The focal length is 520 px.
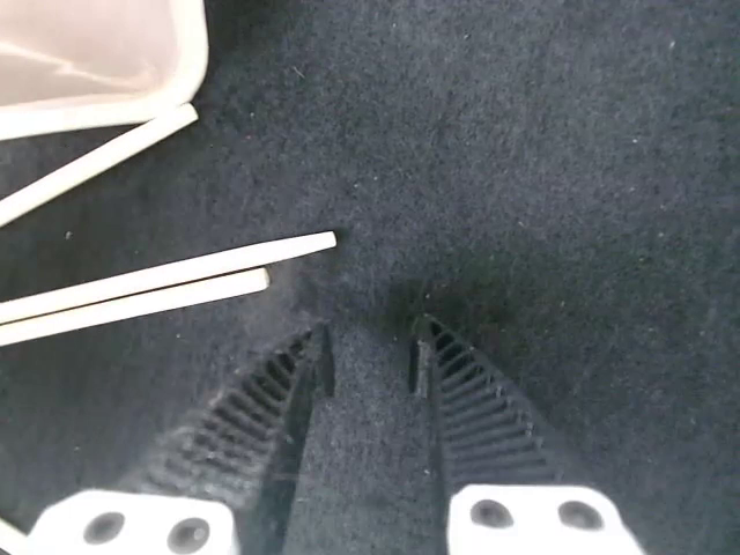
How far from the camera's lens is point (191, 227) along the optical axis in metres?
0.15

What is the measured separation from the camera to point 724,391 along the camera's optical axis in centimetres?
13.1

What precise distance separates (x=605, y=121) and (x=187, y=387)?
13.3 cm

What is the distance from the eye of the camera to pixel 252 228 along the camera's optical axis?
0.15 m

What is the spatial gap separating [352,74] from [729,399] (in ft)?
0.42

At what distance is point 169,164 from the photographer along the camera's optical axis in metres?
0.15

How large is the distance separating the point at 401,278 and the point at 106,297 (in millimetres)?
85

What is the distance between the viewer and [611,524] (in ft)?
0.24

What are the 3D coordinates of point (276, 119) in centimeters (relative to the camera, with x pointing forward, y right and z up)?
(14.3, -2.3, 4.1)

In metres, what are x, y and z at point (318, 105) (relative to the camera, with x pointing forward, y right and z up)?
(0.141, -0.012, 0.044)

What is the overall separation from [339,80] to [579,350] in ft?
0.31

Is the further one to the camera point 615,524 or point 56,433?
point 56,433

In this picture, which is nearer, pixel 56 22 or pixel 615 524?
pixel 615 524

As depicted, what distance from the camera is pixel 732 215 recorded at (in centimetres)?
12.9

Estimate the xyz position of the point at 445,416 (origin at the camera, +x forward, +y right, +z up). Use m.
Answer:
(0.099, 0.016, -0.028)

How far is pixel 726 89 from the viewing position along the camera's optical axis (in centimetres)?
12.7

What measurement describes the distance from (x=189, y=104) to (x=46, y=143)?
0.04 meters

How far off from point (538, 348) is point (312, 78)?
3.67 inches

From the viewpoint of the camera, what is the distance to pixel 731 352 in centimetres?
13.1

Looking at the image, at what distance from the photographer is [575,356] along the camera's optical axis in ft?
0.45
